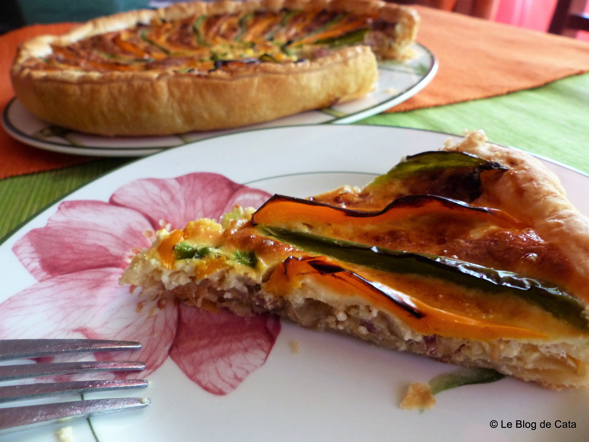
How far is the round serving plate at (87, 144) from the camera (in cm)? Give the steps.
Edge pixels: (10, 134), (432, 79)
Physical size ≈ 34.9 cm
Size in pixels = √((432 − 10)² + (134 − 79)²) = 426 px
Focal length ≈ 430 px
Depth = focal length × physical size ÷ size in pixels = 430 × 34.9 ÷ 426 = 35.2 cm
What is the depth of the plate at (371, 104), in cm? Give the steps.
Edge pixels: (5, 129), (437, 69)
Physical size ≈ 35.8 cm
Size in pixels = √((437 − 5)² + (129 − 69)²) = 436 px
Depth = focal length × physical size ÷ size in pixels = 430 × 35.8 ÷ 436 = 35.3 cm
